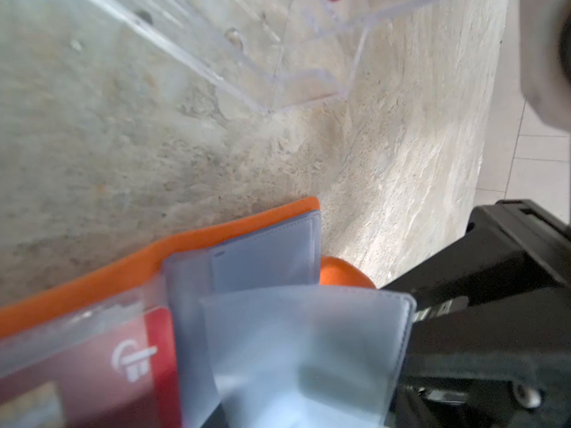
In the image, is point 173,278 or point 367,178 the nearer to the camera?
point 173,278

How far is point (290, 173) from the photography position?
12.3 cm

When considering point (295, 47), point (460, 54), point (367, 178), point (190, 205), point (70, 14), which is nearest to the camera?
point (70, 14)

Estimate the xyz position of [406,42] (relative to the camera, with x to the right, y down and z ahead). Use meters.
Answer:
(0.076, -0.099, 0.185)

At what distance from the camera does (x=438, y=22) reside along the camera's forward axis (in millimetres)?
221

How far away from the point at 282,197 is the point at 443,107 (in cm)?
22.7

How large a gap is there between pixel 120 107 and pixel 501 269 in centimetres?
11.5

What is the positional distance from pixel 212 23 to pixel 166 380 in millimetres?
92

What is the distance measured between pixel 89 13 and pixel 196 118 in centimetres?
2.9

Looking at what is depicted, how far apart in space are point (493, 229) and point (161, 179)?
0.369 feet

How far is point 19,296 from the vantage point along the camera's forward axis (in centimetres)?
6.7

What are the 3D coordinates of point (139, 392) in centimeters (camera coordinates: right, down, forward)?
(-3.6, 4.3, 7.8)

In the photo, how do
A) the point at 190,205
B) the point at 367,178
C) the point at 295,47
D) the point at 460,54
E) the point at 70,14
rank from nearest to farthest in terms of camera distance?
1. the point at 70,14
2. the point at 190,205
3. the point at 295,47
4. the point at 367,178
5. the point at 460,54

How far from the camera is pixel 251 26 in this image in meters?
0.098

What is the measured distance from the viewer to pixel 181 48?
0.083 meters

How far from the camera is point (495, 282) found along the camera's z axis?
9.1cm

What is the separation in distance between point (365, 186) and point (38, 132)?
147 millimetres

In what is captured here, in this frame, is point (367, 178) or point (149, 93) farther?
point (367, 178)

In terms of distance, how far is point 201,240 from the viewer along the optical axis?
95 mm

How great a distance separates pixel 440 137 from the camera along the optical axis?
0.282 m

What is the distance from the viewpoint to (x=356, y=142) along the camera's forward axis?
0.525 feet

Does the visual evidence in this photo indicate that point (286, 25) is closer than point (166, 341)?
No

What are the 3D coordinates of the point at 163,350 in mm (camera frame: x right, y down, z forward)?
(-32, 34, 82)
